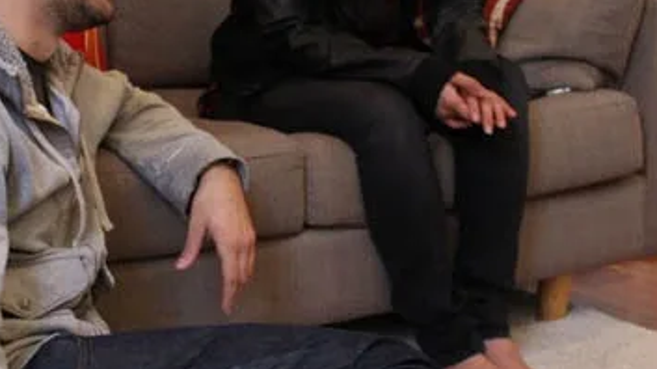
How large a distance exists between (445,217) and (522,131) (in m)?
0.19

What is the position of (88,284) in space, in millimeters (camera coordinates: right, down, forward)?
(-246, 101, 1410)

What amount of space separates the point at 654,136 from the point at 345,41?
2.16ft

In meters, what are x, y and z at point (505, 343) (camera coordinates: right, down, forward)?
(0.27, 0.24, 2.04)

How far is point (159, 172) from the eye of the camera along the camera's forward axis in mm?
1658

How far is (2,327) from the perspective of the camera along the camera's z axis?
1295 mm

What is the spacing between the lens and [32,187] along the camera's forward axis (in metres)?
1.32

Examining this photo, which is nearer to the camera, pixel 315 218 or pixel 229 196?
pixel 229 196

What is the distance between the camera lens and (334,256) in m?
2.00

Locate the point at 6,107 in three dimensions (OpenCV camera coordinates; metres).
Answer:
(-0.31, -0.07, 1.31)

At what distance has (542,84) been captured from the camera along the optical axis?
7.71 feet

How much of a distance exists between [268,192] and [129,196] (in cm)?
23

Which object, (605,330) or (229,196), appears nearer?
(229,196)

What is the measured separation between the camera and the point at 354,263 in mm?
2026

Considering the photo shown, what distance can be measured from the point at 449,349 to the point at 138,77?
795mm

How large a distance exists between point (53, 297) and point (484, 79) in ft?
2.98

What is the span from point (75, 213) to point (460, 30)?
0.94 meters

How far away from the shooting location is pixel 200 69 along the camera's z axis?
2.48 meters

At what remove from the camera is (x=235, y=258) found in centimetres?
154

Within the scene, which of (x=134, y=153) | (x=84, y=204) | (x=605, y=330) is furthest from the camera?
(x=605, y=330)

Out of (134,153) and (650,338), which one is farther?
(650,338)

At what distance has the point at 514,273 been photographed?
2.10m

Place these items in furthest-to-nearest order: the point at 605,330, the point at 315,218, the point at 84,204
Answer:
the point at 605,330 → the point at 315,218 → the point at 84,204
